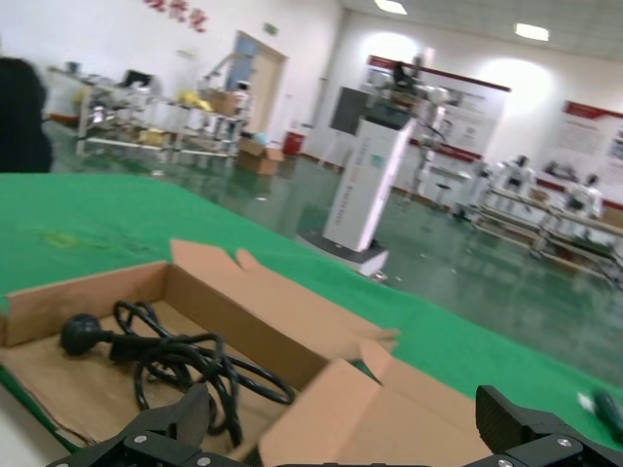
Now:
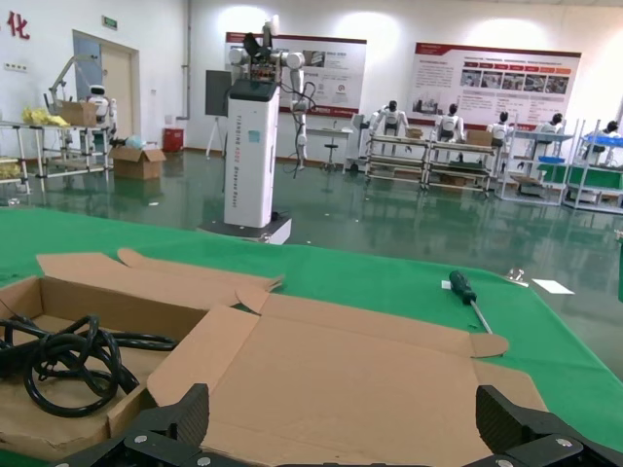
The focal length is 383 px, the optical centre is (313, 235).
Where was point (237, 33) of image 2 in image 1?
[380, 58]
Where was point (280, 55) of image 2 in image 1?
[424, 88]
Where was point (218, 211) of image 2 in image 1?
[318, 222]
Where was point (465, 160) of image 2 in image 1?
[592, 238]
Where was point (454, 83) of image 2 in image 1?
[600, 151]
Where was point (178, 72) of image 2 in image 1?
[315, 83]
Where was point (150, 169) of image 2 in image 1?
[266, 166]
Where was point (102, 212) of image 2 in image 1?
[215, 194]
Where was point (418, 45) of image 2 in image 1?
[569, 104]
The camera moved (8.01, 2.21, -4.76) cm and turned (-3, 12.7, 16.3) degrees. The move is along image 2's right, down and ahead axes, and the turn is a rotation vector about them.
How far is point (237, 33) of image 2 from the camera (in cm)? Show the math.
Same point in image 1: (380, 58)
Lens distortion: small
Corrected for the turn = (380, 58) rotated by (3, -12.7, -16.3) degrees = (240, 33)
Shift in x = 240 - 237 = 3 px, too small to triangulate
Estimated depth: about 645.6 cm
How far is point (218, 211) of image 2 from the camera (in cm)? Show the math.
Same point in image 1: (318, 222)
Lens distortion: small
Corrected for the turn = (318, 222) rotated by (3, -12.7, -16.3) degrees = (226, 213)
Shift in x = 226 - 218 = 8 px, too small to triangulate
Estimated depth: about 395.9 cm
